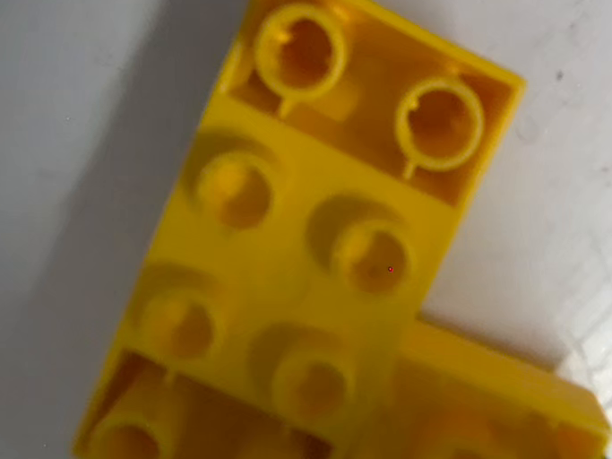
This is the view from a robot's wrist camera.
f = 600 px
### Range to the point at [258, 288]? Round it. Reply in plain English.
The z-distance from the camera to the point at [258, 288] is 7 centimetres.

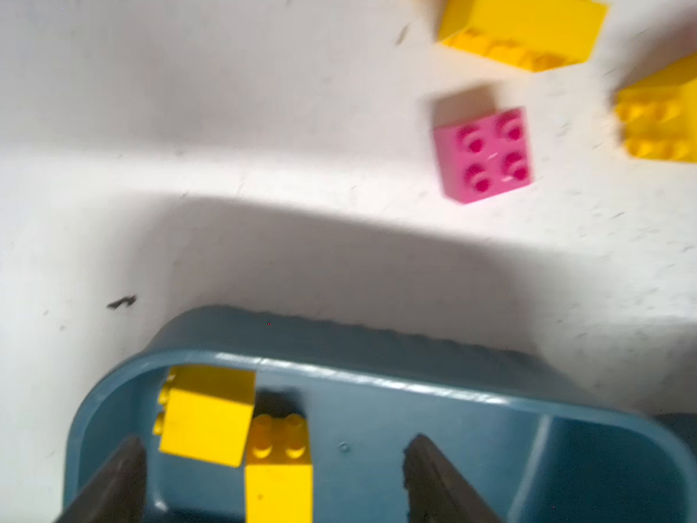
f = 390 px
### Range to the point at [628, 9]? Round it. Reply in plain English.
The z-distance from the camera to the point at [628, 9] is 19 centimetres.

